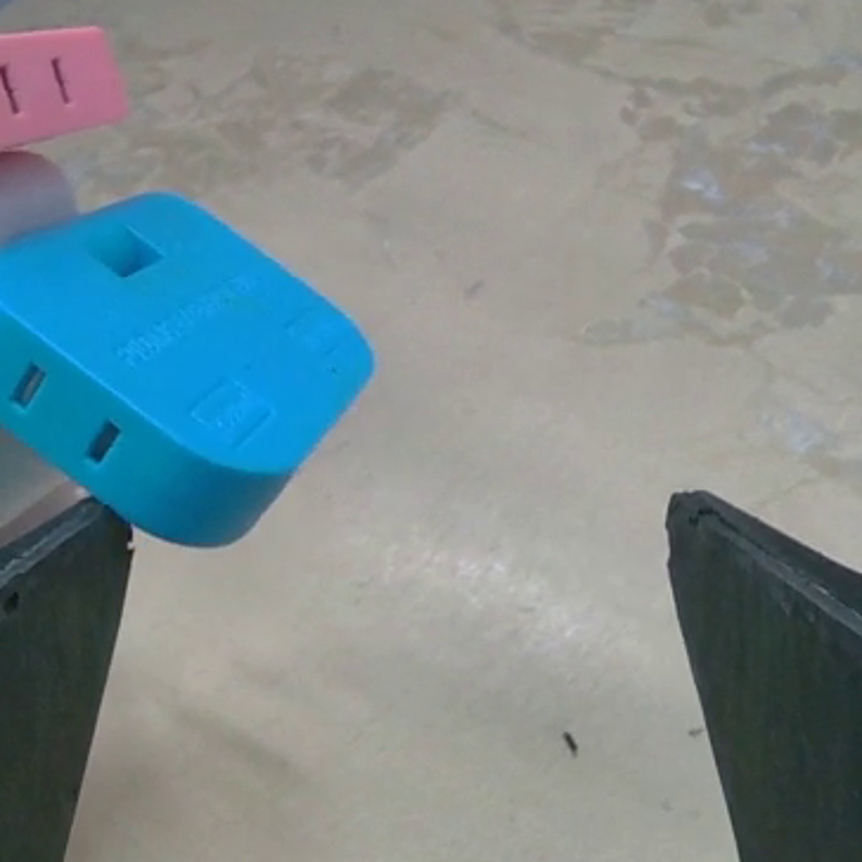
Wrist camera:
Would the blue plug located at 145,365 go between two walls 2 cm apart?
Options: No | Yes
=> No
